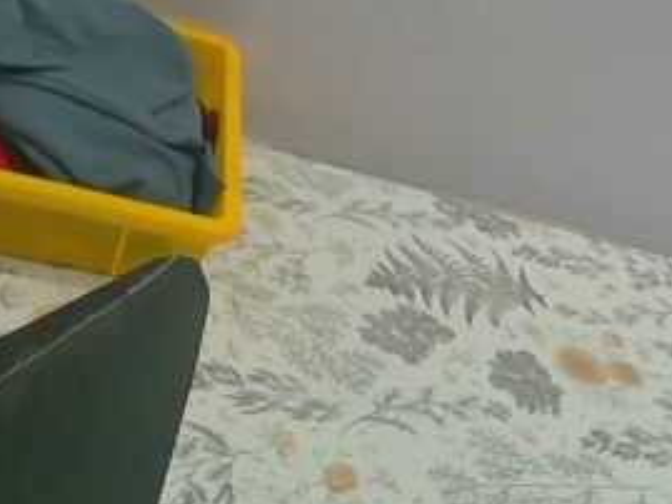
[request] In this picture, how far from the camera is the surface at (453, 490)?
[reply] Along the camera's viewing axis, the surface at (453, 490) is 58.1 cm out.
[request] What is the depth value of the surface at (518, 215)?
[reply] Measured from the camera, the surface at (518, 215) is 86.5 cm away.
[request] i need the depth for the surface at (570, 427)
[reply] Judging by eye, the surface at (570, 427) is 65.8 cm from the camera.
[request] Quick check: how far is the surface at (281, 23) from the surface at (570, 427)?
[reply] The surface at (281, 23) and the surface at (570, 427) sit about 37.7 cm from each other.
